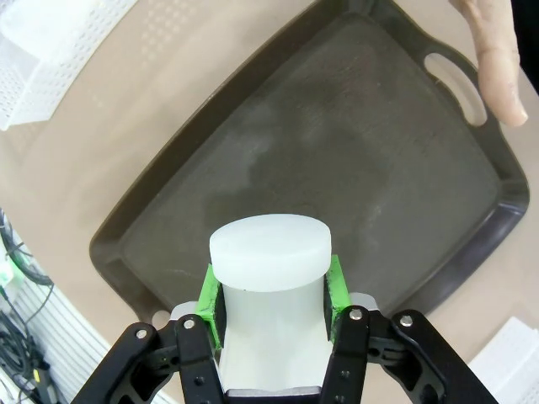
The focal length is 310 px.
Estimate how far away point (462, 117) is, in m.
0.24
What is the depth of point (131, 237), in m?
0.29
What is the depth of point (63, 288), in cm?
32.1
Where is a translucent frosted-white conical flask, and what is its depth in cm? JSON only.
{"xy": [269, 244], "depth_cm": 12.3}
